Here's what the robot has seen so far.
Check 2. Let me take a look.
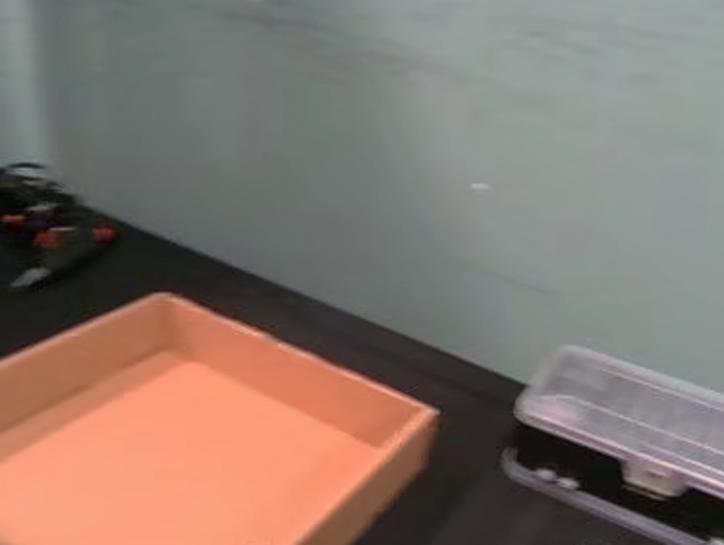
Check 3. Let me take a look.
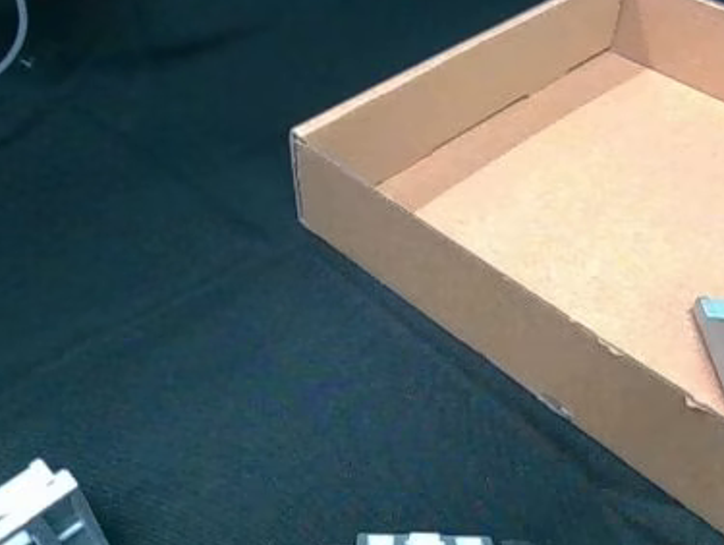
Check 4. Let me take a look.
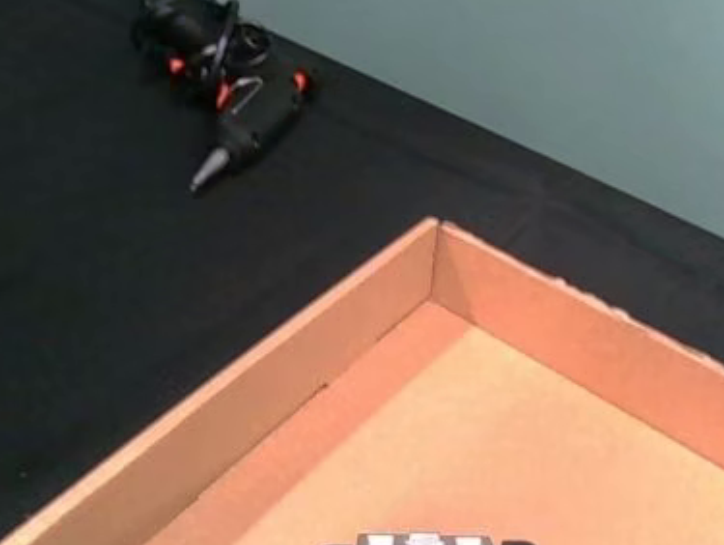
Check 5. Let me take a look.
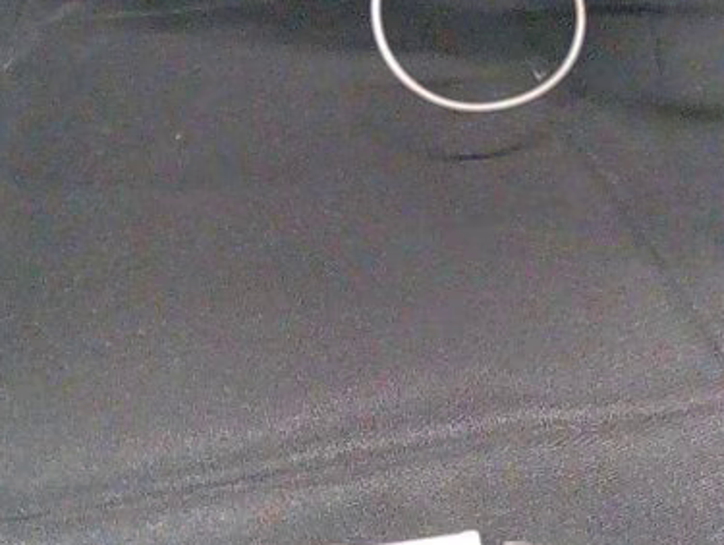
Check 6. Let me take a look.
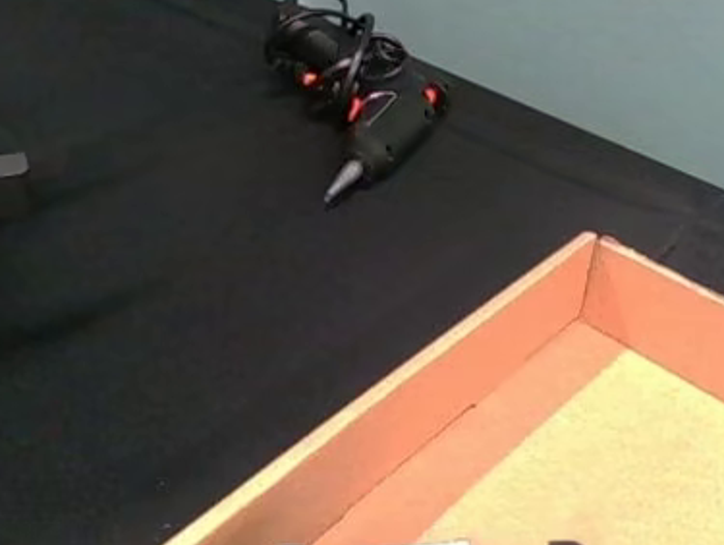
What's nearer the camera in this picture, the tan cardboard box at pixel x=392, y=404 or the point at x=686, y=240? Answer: The tan cardboard box at pixel x=392, y=404.
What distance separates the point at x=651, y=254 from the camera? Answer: 0.337m.
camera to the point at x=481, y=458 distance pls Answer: 0.249m.
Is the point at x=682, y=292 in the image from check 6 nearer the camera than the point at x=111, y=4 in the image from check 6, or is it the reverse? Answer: The point at x=682, y=292 in the image from check 6.
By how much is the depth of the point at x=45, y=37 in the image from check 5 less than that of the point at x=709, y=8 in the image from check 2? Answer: 0.263m.
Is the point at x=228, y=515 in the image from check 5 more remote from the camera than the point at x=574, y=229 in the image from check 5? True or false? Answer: False.
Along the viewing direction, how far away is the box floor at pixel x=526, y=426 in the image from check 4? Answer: 0.274m.
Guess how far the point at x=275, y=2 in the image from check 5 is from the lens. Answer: 0.398m.
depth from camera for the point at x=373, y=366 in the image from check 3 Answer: 0.239m.
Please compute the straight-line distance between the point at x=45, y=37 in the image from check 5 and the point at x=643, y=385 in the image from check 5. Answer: 0.314m.
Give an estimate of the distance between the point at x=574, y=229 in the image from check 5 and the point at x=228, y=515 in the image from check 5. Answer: 0.166m.
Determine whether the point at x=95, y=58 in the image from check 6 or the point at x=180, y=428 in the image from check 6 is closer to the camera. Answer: The point at x=180, y=428 in the image from check 6.
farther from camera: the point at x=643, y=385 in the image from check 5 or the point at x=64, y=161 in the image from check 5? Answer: The point at x=64, y=161 in the image from check 5.
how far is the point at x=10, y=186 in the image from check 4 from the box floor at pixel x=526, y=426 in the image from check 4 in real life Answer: 0.269m.
